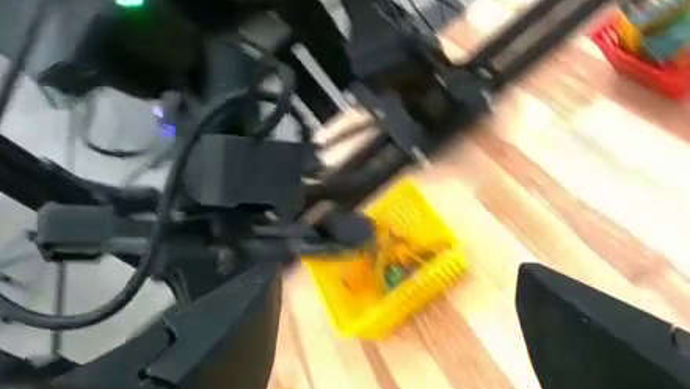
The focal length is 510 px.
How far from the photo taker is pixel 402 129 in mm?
653

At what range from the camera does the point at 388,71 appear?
54.9 centimetres

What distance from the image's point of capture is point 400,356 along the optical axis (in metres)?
0.502

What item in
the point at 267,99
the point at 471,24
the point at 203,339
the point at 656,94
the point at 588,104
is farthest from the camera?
the point at 471,24

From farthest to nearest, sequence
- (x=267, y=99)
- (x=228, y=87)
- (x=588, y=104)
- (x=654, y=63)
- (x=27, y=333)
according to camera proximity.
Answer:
(x=27, y=333)
(x=588, y=104)
(x=654, y=63)
(x=267, y=99)
(x=228, y=87)

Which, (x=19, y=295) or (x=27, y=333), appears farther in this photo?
(x=19, y=295)

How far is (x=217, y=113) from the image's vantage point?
0.289 m

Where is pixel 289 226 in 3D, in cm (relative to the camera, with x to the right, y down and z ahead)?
(-3.4, 2.0, 31.6)

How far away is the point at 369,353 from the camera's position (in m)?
0.524

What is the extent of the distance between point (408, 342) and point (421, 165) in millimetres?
223

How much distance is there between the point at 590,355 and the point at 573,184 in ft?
1.538

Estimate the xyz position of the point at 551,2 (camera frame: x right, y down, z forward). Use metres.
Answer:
(0.263, -0.245, 0.643)

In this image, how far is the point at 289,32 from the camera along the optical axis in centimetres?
91.9

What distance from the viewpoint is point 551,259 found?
0.474 meters

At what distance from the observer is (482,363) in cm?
45.5

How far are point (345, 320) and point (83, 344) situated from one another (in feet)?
7.440

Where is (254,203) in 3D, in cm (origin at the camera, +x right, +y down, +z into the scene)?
(-5.0, 0.5, 28.3)

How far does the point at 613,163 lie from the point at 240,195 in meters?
0.386

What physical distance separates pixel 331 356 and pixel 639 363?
0.507 metres

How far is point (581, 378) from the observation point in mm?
81

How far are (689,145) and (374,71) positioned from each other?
31.1cm

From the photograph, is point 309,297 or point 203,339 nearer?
point 203,339
